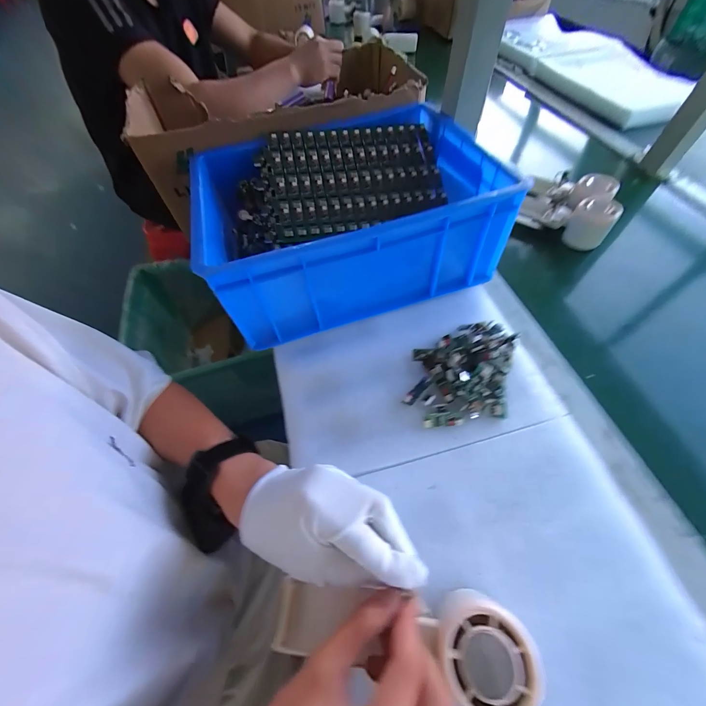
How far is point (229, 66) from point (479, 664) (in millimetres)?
1487

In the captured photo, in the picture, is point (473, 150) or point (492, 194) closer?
point (492, 194)

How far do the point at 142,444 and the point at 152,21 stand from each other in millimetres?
1013

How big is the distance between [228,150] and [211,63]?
738mm

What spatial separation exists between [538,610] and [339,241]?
0.339 metres

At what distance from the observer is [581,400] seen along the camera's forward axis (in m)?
0.347

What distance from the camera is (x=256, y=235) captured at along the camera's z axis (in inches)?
16.14

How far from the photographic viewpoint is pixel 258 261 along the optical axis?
0.914ft

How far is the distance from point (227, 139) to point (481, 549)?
541mm

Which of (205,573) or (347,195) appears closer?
(205,573)

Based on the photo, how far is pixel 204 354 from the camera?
1.160 m

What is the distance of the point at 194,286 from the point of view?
3.570 feet

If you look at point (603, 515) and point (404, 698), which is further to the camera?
point (603, 515)

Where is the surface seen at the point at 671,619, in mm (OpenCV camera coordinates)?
(232, 194, 224)

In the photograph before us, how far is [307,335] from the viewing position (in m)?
0.375

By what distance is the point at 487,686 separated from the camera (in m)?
0.176

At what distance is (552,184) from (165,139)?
24.07 inches

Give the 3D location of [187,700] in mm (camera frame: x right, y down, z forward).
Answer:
(-143, 300, 270)

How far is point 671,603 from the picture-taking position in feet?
0.747

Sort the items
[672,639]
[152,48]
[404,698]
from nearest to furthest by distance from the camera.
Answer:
[404,698]
[672,639]
[152,48]

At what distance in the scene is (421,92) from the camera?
439 millimetres

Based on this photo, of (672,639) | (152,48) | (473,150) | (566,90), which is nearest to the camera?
(672,639)

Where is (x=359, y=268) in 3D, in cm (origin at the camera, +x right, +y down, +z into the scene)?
(0.7, -8.9, 31.9)
